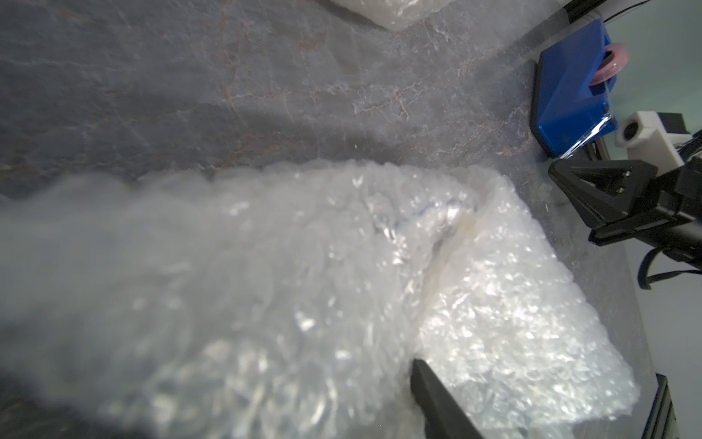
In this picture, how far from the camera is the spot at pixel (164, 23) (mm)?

roughly 105 millimetres

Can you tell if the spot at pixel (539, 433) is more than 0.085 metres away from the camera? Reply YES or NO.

YES

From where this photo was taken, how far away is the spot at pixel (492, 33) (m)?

roughly 0.296 metres

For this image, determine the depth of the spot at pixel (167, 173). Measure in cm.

roughly 9.8 centimetres

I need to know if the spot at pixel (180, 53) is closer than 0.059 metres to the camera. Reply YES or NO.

NO

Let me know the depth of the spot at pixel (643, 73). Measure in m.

roughly 0.356 metres

